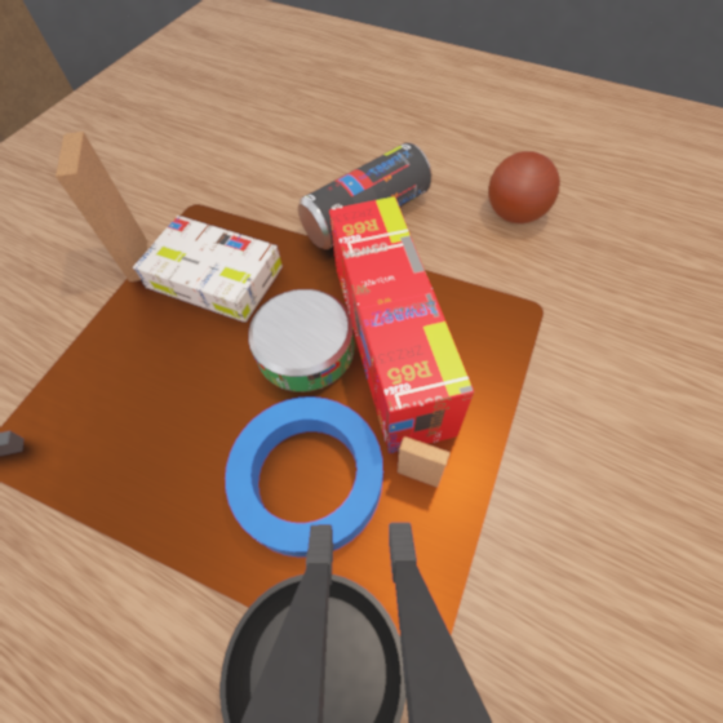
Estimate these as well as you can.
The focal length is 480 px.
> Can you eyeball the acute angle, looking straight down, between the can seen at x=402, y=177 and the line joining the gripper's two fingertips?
36 deg
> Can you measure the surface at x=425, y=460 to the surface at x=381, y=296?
12.0 centimeters
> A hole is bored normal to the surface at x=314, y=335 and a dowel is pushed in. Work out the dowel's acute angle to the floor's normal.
0 deg
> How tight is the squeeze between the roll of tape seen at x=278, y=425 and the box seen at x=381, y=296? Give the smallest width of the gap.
0.8 centimeters
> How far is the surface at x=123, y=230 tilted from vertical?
0 deg
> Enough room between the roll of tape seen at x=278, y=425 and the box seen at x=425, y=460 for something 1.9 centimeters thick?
no
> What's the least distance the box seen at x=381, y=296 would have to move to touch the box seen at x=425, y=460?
0.9 centimeters
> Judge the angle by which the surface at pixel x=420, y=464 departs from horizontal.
90 deg
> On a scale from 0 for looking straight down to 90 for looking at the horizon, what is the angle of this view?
30 deg
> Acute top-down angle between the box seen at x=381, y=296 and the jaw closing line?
78 deg
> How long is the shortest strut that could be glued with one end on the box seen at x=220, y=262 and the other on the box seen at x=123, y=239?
0.6 centimeters
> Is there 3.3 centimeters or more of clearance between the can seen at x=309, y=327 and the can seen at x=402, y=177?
yes
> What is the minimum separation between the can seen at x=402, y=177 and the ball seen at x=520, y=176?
5.6 centimeters
